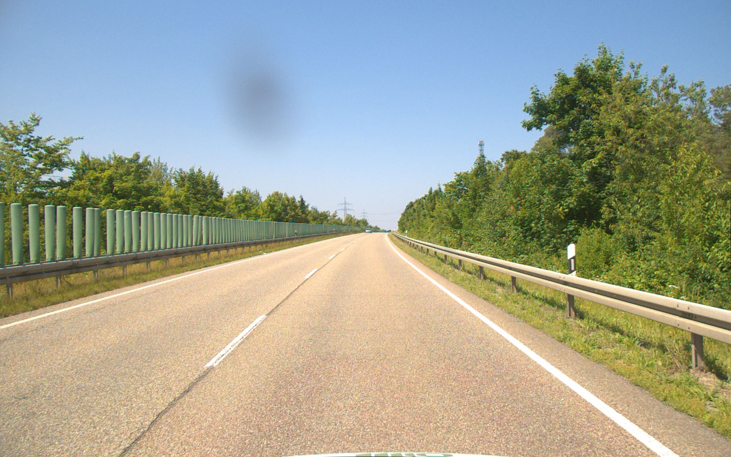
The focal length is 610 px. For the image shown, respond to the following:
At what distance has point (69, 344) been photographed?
7.94m

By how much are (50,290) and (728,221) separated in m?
15.2

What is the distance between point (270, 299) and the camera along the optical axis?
42.2 feet

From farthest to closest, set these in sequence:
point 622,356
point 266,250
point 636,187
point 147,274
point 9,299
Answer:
point 266,250, point 636,187, point 147,274, point 9,299, point 622,356

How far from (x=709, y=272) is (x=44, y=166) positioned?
3219 cm

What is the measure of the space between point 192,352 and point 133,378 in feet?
4.23

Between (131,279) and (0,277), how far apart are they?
4.84 metres

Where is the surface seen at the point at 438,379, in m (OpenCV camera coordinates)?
(0.67, 1.48, 6.16)

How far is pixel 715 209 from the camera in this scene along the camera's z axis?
565 inches

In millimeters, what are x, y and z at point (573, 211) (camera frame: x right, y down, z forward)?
(8000, -483, 24276)

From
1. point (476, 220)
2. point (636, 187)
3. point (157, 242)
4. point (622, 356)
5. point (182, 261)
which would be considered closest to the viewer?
point (622, 356)

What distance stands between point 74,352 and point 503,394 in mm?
5110

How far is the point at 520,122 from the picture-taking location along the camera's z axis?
26267 millimetres

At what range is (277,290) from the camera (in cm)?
1483

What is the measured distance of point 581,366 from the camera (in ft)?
22.7

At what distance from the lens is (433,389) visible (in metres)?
5.82

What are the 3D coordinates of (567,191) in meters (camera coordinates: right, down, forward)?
(7.72, -1.24, 24.24)

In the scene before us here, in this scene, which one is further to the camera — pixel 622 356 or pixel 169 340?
pixel 169 340

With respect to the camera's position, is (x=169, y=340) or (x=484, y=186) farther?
(x=484, y=186)

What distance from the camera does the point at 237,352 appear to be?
24.4 feet

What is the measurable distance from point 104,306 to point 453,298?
6.99m

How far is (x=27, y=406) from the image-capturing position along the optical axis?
521cm

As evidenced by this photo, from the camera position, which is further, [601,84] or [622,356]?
[601,84]
